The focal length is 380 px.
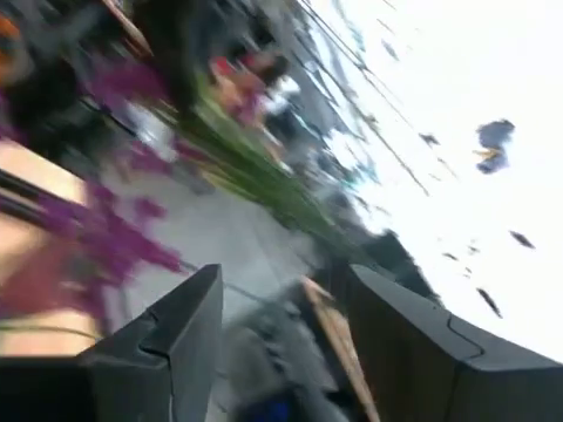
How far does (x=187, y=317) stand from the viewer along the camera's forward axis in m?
0.07

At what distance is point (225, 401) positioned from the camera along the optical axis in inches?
97.61

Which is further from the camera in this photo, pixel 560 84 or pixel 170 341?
pixel 560 84

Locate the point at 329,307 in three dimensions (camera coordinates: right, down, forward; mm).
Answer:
(342, 716, 2842)

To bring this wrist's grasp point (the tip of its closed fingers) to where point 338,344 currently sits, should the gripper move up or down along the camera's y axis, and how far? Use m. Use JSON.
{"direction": "down", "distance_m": 0.887}

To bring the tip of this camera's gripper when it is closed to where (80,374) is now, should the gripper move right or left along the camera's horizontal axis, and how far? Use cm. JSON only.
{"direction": "left", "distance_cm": 1.9}

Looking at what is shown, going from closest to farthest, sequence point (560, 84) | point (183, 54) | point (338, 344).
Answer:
point (183, 54) → point (338, 344) → point (560, 84)

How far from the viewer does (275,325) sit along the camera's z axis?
297.5cm

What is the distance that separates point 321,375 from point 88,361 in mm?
2846

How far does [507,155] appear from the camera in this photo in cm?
365.3

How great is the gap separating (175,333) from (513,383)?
1.95 inches

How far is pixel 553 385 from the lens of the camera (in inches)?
1.80

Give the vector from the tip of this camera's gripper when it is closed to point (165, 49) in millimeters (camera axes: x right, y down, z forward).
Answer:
(-78, -128, 139)

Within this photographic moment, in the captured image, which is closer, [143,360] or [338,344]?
[143,360]

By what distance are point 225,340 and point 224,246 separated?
110.8 cm

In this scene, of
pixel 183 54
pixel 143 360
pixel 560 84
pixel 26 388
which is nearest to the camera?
pixel 26 388

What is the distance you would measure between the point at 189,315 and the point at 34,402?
3.9 cm

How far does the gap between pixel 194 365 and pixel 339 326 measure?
281.6 centimetres

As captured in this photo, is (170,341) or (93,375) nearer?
(93,375)

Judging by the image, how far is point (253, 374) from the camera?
9.001 ft

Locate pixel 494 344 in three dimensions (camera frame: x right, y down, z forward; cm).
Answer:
(3.5, 2.2, 6.5)

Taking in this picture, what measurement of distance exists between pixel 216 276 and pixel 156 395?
4.3cm

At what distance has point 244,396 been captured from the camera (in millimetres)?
2564

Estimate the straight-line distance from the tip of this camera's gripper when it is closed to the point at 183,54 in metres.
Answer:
0.20

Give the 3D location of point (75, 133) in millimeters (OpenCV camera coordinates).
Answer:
(-1184, -448, 2070)

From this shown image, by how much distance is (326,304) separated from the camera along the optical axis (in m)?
2.87

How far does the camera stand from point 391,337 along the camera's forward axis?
0.08 metres
